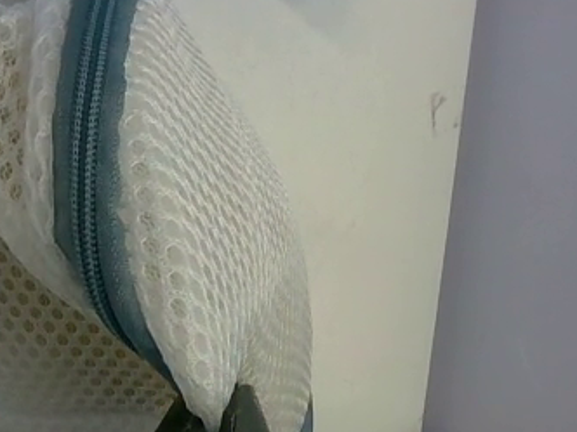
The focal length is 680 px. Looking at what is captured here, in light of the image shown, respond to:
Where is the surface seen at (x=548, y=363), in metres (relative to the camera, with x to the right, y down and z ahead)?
(0.279, 0.159, 0.722)

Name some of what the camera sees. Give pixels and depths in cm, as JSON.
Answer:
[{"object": "grey zip", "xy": [86, 158], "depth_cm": 12.0}]

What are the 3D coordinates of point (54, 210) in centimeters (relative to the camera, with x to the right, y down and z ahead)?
(-4.2, -0.1, 12.2)

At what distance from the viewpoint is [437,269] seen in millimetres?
724

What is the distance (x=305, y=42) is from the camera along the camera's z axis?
449mm

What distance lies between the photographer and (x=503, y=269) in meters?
0.761

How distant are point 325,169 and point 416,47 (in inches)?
8.09

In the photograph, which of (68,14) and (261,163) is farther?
(261,163)

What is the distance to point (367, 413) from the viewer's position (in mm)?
581

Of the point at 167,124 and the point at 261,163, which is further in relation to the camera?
the point at 261,163

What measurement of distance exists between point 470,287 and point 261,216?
66.9cm

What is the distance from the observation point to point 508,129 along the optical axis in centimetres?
78.6

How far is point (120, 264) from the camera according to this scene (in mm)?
119

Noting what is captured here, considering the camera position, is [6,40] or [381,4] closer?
[6,40]

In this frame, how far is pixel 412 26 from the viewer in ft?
2.022

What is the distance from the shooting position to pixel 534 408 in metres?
0.719

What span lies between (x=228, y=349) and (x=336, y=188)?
380 millimetres

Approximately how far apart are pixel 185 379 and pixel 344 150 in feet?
1.335
